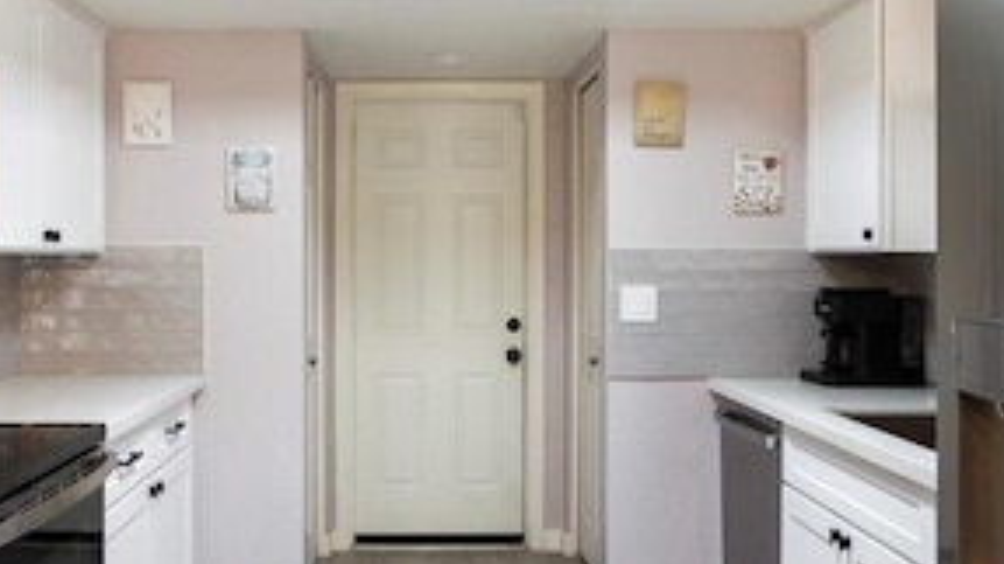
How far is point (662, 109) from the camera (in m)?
3.69
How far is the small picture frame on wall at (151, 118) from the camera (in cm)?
368.9
